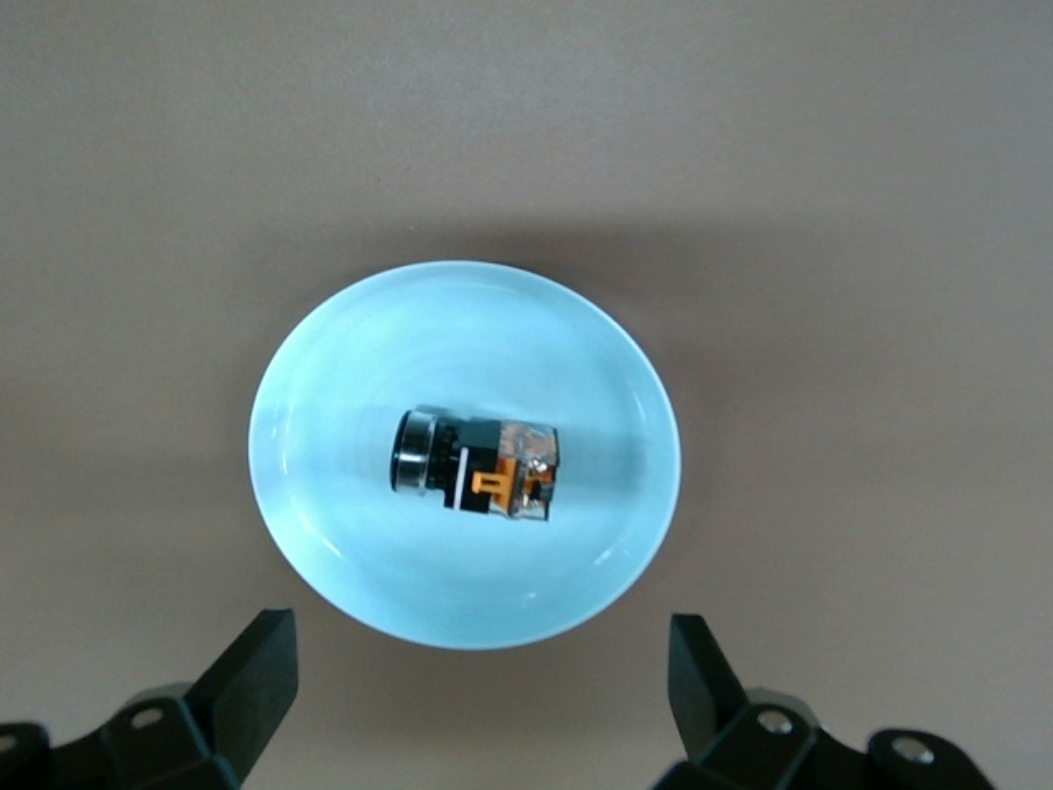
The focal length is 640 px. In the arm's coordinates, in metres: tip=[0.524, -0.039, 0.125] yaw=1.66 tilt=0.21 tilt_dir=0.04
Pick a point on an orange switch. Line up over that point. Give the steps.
Orange switch: at (479, 466)
Spot straight below the gripper: (502, 471)
Error right in the picture ≈ -0.009 m
Error up in the picture ≈ 0.002 m
Picture right, in the arm's axes = (cos(yaw), sin(yaw)) = (cos(1.66), sin(1.66)) = (-0.089, 0.996)
Picture up, in the arm's axes = (-sin(yaw), cos(yaw)) = (-0.996, -0.089)
Move = error right × picture right + error up × picture up = -0.009 × (-0.089, 0.996) + 0.002 × (-0.996, -0.089) = (-0.001, -0.009) m
Goal = tip + move = (0.524, -0.039) + (-0.001, -0.009) = (0.523, -0.048) m
Distance to move = √((-0.001)² + (-0.009)²) = 0.009 m
Lined up before moving (within 0.02 m)? 0.009 < 0.02, so yes
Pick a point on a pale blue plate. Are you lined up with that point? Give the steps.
Pale blue plate: at (347, 413)
Spot straight below the gripper: (502, 471)
Error right in the picture ≈ -0.069 m
Error up in the picture ≈ 0.012 m
Picture right, in the arm's axes = (cos(yaw), sin(yaw)) = (cos(1.66), sin(1.66)) = (-0.089, 0.996)
Picture up, in the arm's axes = (-sin(yaw), cos(yaw)) = (-0.996, -0.089)
Move = error right × picture right + error up × picture up = -0.069 × (-0.089, 0.996) + 0.012 × (-0.996, -0.089) = (-0.006, -0.070) m
Goal = tip + move = (0.524, -0.039) + (-0.006, -0.070) = (0.518, -0.109) m
Distance to move = √((-0.006)² + (-0.070)²) = 0.070 m
Lined up (within 0.02 m)? 0.070 ≥ 0.02, so no
